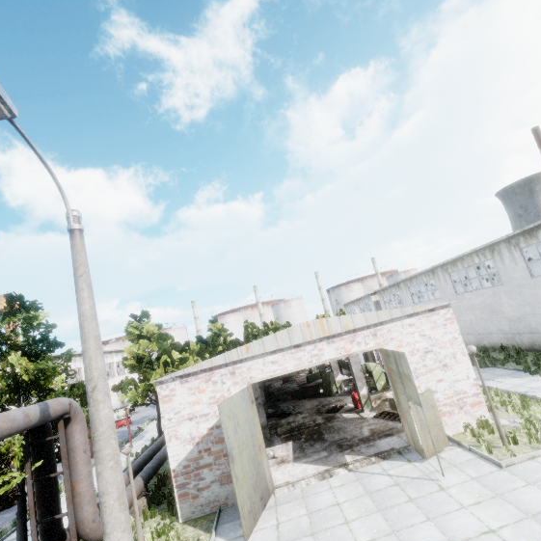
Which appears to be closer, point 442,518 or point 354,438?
point 442,518

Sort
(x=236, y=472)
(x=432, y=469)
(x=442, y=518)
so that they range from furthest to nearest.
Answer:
1. (x=432, y=469)
2. (x=236, y=472)
3. (x=442, y=518)

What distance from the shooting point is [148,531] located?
10452 millimetres

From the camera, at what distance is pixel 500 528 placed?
6798 mm

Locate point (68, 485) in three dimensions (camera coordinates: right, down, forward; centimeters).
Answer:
(-580, 625, 907)

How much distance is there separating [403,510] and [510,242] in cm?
1953

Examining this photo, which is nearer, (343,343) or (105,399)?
(105,399)

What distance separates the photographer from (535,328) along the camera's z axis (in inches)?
784

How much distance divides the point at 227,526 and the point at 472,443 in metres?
9.08

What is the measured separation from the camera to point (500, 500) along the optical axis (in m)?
7.65

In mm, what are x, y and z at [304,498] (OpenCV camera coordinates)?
(1179, 7841, 10385)

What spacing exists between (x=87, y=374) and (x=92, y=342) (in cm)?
56

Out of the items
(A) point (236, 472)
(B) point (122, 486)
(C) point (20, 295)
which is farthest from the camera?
(C) point (20, 295)

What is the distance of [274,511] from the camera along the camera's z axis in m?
10.1

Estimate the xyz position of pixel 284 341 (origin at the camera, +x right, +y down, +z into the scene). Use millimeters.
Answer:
(609, 2909, 12277)

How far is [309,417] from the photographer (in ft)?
63.0

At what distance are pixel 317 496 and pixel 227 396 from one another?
15.1ft

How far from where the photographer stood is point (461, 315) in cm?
2715

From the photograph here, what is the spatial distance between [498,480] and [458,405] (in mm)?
3880

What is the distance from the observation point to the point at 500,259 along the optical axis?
70.6ft

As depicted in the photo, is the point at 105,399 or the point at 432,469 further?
the point at 432,469

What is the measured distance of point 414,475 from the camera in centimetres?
986

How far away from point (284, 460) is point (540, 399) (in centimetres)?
1144
